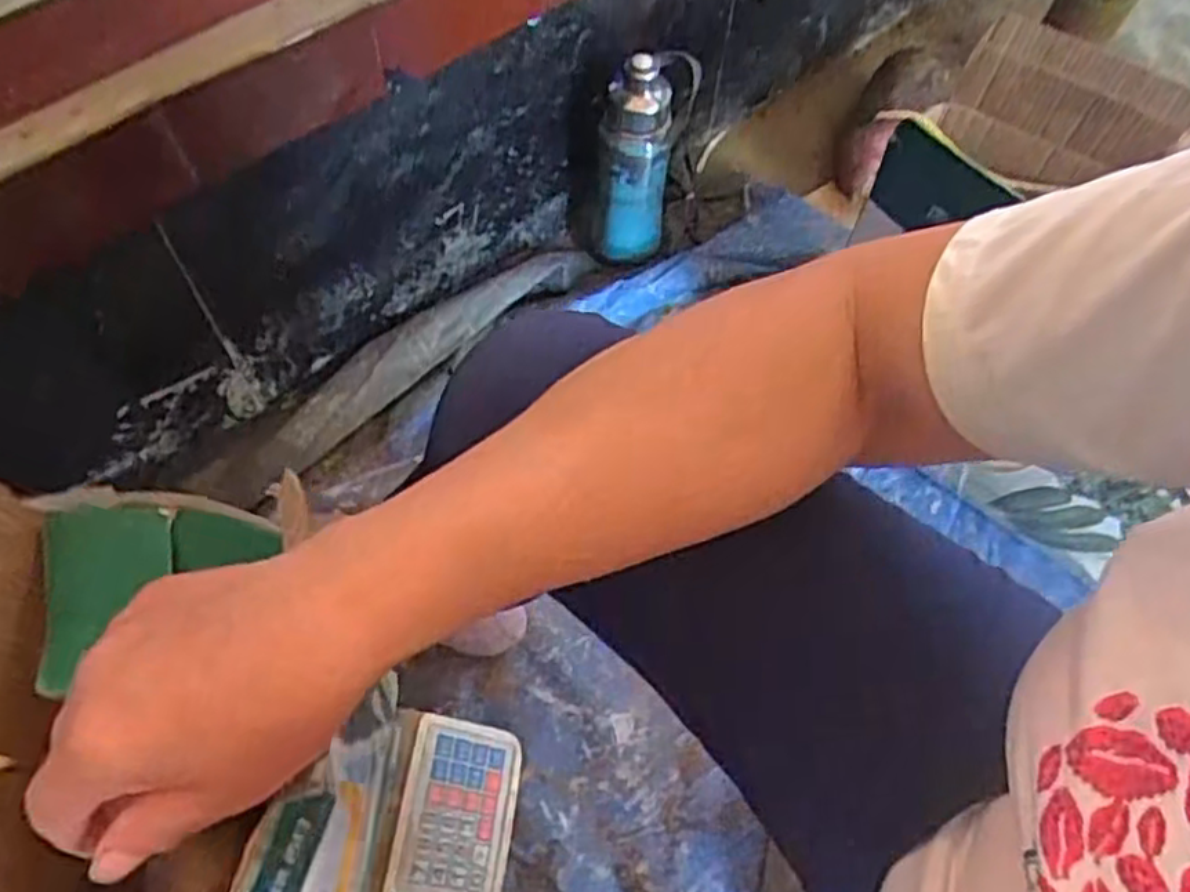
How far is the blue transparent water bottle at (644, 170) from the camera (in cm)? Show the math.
Edges: (662, 51), (609, 262)
Real size ≈ 21.6 cm
Apparent size = sqrt((662 - 609)^2 + (262 - 51)^2) = 218 px
Focal length ≈ 920 px
Distance = focal length * real size / apparent size = 920 * 21.6 / 218 = 91.2 cm
